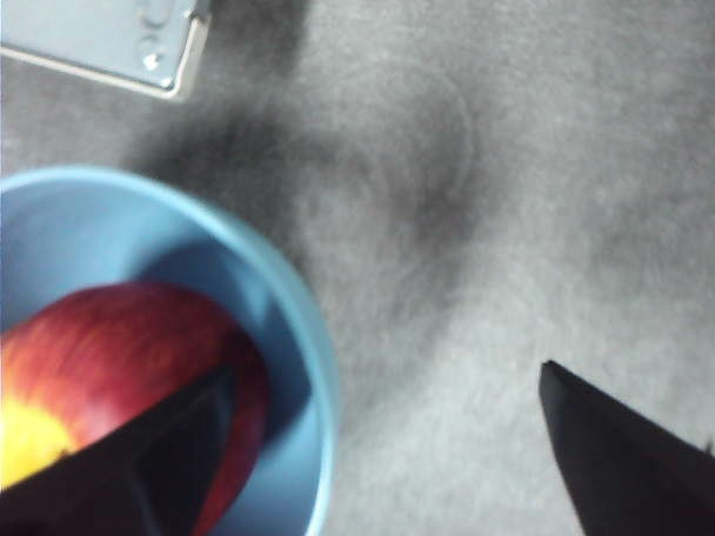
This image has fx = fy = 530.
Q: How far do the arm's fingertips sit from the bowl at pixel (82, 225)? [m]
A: about 0.101 metres
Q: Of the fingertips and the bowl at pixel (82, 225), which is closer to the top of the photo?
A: the bowl at pixel (82, 225)
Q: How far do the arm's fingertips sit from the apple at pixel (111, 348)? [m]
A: about 0.061 metres
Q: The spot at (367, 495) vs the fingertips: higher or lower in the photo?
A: lower
